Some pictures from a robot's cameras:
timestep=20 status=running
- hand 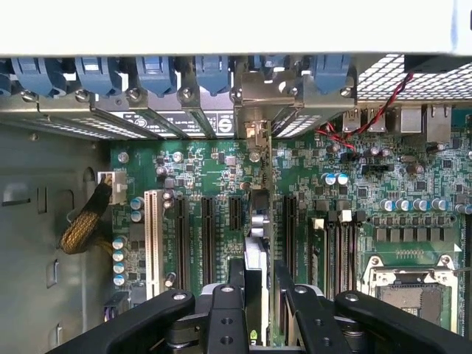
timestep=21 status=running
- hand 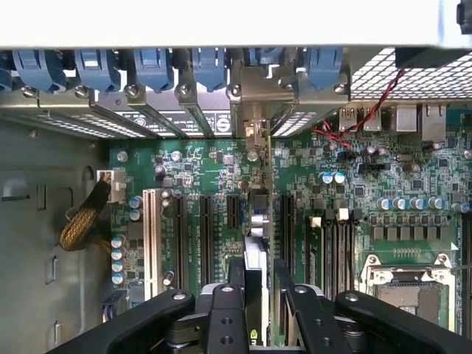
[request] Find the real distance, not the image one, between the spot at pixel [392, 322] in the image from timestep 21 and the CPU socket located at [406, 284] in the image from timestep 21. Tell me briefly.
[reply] ~167 millimetres
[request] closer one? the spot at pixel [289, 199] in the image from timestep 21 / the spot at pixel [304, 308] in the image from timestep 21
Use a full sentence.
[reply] The spot at pixel [304, 308] in the image from timestep 21 is closest.
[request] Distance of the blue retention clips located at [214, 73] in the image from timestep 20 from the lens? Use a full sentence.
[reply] The camera is 100 millimetres from the blue retention clips located at [214, 73] in the image from timestep 20.
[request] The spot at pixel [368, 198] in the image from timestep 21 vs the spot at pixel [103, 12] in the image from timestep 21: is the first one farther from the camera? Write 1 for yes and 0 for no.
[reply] 1
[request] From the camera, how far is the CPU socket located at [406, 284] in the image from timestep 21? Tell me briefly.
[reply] Looks like 223 millimetres.
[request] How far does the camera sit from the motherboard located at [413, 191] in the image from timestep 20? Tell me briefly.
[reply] 223 millimetres from the camera.
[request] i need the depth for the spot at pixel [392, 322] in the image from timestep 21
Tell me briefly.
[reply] Depth: 85 millimetres.
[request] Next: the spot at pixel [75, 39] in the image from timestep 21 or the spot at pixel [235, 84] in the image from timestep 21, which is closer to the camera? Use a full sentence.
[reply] Pretty sure it's the spot at pixel [75, 39] in the image from timestep 21.
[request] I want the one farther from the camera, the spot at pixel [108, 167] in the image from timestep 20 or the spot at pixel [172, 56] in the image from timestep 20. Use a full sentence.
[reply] It's the spot at pixel [108, 167] in the image from timestep 20.
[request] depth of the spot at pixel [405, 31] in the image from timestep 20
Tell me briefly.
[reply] It's roughly 69 millimetres from the lens.
